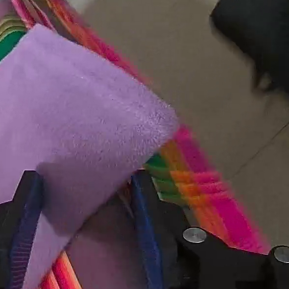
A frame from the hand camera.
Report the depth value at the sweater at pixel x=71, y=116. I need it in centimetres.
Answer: 12.8
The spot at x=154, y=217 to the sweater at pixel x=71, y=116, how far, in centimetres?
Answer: 6.0
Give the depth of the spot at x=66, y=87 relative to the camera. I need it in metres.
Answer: 0.133
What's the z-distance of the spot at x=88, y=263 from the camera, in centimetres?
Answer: 10.8
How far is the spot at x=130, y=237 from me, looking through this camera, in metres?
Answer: 0.110
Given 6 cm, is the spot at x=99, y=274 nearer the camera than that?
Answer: No.
